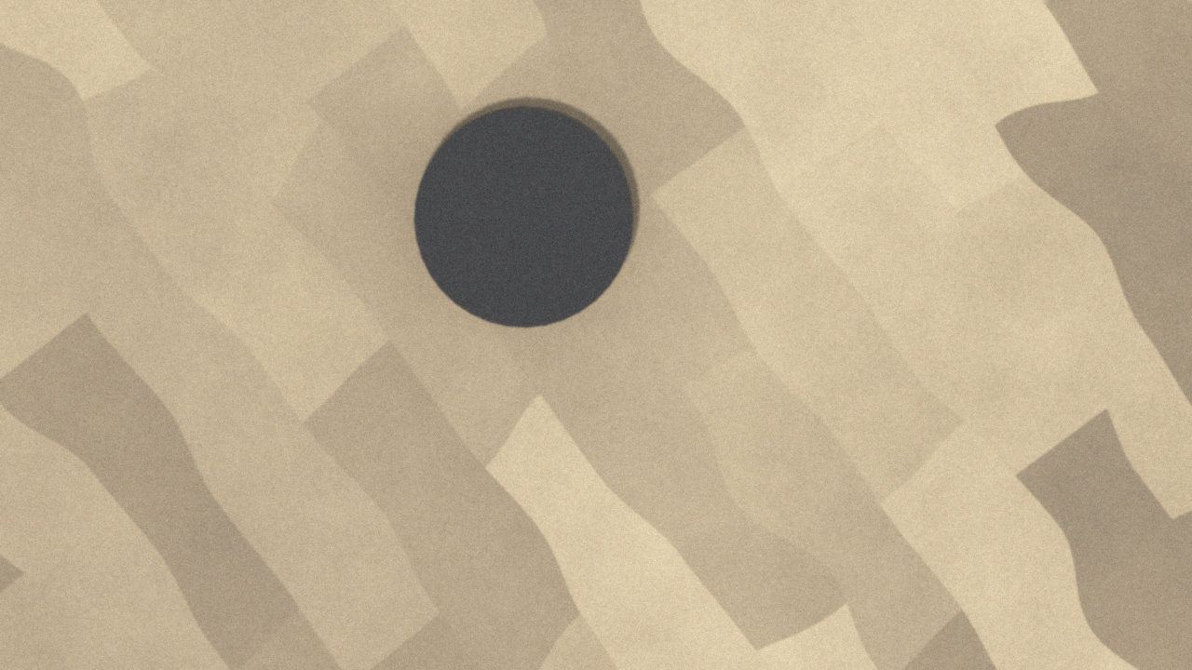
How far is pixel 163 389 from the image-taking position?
92.2cm

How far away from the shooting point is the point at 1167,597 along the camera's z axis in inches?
36.38

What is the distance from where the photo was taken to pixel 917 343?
0.921 m

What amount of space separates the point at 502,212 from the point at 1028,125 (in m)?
0.097

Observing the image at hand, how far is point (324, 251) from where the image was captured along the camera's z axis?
3.019ft

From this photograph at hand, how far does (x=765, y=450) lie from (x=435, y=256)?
0.071 m

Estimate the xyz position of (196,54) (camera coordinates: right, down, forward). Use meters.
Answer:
(-0.072, -0.050, 0.918)

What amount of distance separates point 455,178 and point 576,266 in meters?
0.026

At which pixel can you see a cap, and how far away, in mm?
[523,217], 902 mm

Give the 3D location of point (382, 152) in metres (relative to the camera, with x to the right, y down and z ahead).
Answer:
(-0.038, -0.033, 0.919)

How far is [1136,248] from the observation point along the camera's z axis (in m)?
0.920

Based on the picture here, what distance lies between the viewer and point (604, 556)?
0.924m

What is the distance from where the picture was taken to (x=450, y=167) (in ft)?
2.956

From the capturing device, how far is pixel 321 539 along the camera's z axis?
92.4 centimetres

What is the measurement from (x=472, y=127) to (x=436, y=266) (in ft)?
0.084
